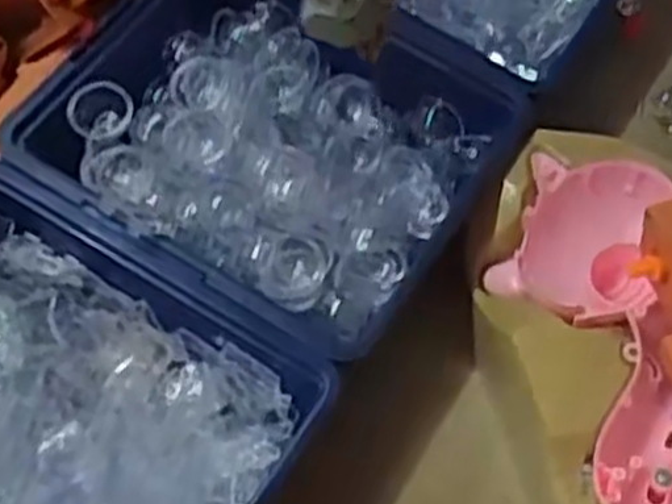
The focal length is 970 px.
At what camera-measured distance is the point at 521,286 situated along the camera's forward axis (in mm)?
376

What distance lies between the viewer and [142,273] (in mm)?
360

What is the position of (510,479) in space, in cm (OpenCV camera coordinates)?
(6.8, 8.8, 36.5)

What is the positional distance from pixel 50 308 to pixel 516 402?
0.181m

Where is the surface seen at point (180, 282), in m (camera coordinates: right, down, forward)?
(-0.055, 0.011, 0.356)

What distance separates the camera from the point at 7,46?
18.96 inches

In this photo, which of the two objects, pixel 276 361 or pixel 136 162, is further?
pixel 136 162

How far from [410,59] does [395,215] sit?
2.93 inches

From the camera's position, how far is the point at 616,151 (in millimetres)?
391

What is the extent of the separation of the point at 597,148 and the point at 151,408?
0.667 feet

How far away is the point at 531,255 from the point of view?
1.248 ft

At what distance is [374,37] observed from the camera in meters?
0.295

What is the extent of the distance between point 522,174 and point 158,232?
0.143 m

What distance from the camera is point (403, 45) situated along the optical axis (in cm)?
41.2

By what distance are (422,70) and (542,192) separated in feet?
0.250

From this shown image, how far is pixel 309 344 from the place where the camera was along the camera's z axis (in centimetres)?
34.7

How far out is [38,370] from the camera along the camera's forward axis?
0.362 metres

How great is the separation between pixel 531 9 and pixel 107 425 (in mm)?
260

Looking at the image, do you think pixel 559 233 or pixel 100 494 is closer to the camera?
pixel 100 494

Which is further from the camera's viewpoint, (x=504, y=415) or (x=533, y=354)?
(x=504, y=415)

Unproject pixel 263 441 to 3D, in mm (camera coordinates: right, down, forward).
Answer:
(-25, 67, 342)
